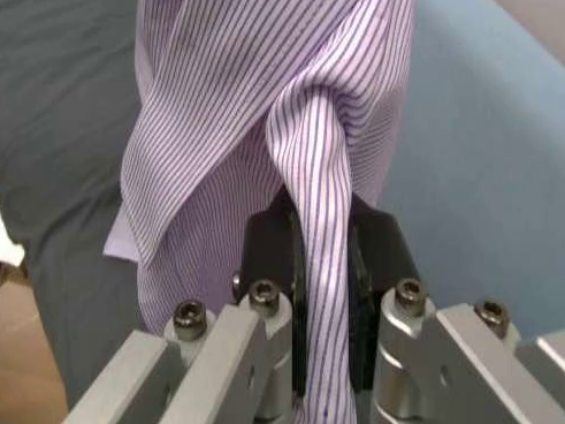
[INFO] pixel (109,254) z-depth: 54.4 cm
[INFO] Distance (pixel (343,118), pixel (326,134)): 1.1 cm
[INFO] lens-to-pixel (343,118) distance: 12.6 cm
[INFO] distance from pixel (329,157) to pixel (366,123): 2.1 cm
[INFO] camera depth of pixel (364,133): 13.1 cm
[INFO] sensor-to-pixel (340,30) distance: 12.1 cm
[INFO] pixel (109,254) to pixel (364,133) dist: 50.4 cm
